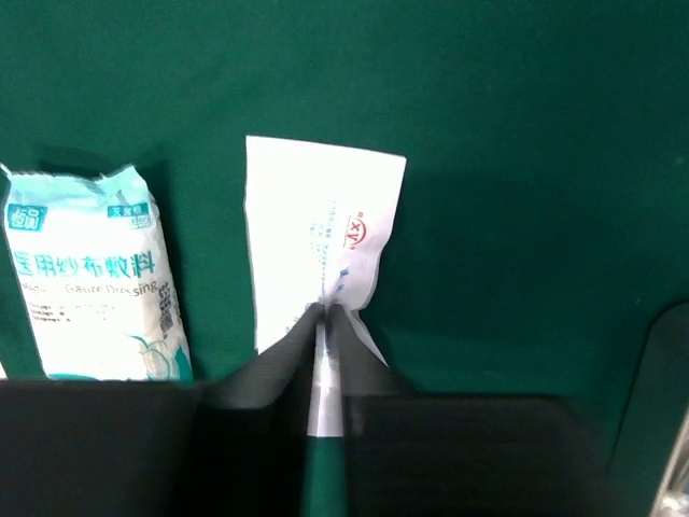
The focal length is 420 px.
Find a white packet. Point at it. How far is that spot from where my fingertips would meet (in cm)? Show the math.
Where the fingertips would meet: pixel (326, 311), depth ≈ 14.9 cm
White packet: pixel (84, 237), depth ≈ 14.1 cm
Forward = object depth - fingertip depth = 14.1 - 14.9 = -0.8 cm
Right of the fingertips ≈ -8.1 cm
Down from the fingertips ≈ -2.6 cm
Straight-line distance = √(forward² + right² + down²) = √((-0.8)² + (-8.1)² + (-2.6)²) = 8.5 cm
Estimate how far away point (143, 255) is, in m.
0.145
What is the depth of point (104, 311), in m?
0.151
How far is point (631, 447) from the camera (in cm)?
15.4
